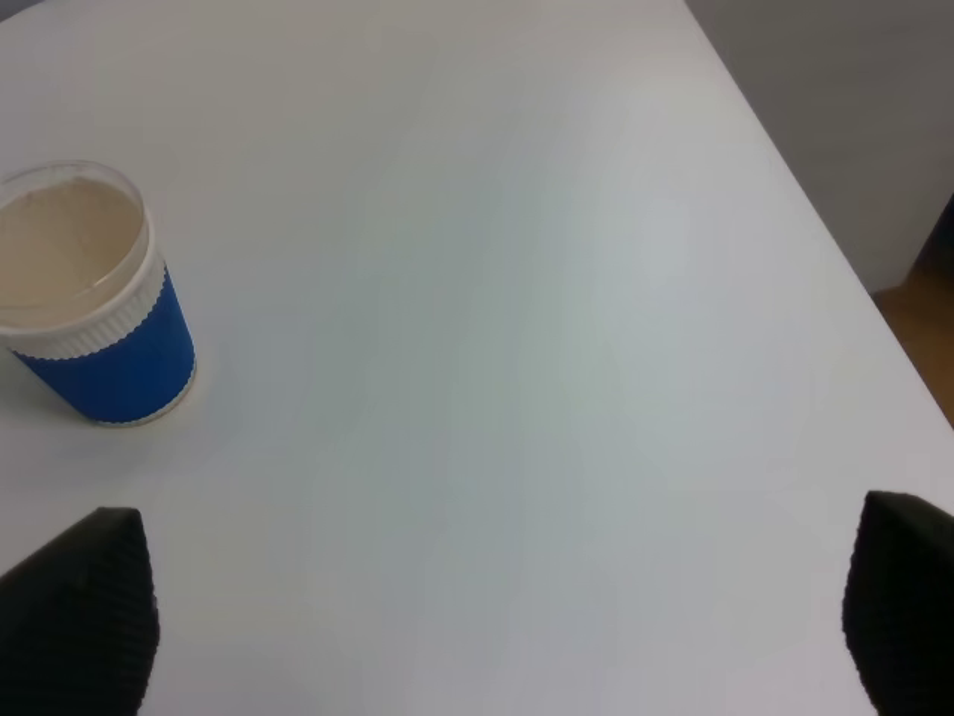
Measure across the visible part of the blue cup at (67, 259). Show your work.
True size ≈ 11.3 cm
Edge pixels: (36, 168), (125, 424)
Size in the image = √((125 - 36)² + (424 - 168)²) = 271 px
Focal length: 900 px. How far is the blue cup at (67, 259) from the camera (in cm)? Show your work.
Distance from the camera = focal length · true size / size in the image = 900 · 11.3 / 271 = 37.5 cm
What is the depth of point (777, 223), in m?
0.475
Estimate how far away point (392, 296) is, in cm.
45.1
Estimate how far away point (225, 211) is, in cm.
49.0
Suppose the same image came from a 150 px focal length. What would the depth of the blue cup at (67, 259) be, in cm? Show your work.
Distance from the camera = focal length · true size / size in the image = 150 · 11.3 / 271 = 6.3 cm
